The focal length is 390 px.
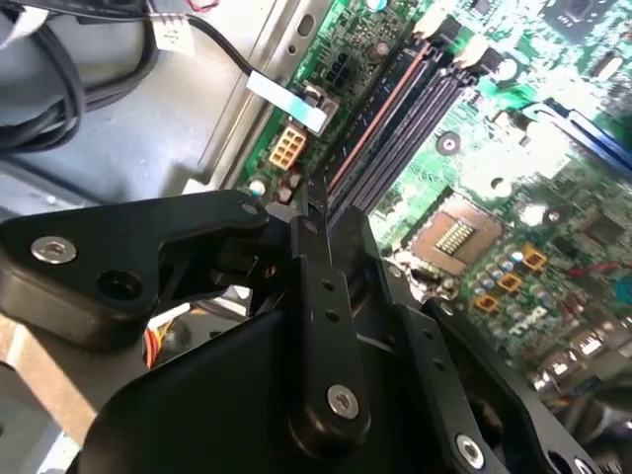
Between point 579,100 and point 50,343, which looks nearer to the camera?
point 50,343

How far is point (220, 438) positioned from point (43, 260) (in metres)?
0.041

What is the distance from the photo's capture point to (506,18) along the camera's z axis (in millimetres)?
162

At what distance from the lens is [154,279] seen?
2.83 inches

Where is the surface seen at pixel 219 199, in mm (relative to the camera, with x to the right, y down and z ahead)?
(-26, -10, 107)

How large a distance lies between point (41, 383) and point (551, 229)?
0.761 feet

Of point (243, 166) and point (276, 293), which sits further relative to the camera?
point (243, 166)

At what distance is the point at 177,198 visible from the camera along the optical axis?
9.8 cm

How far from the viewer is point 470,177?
19.8cm

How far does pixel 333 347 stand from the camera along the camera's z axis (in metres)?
0.074

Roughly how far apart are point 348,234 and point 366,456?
0.272ft

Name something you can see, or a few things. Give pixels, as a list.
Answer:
- ram (380,118)

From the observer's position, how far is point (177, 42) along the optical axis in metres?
0.147

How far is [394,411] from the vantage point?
75 millimetres

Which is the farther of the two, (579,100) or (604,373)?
(604,373)

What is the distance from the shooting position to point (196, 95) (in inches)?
7.66

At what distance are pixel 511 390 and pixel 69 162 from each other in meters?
0.231

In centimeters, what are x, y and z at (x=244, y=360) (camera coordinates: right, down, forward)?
(-1.3, 2.3, 7.1)
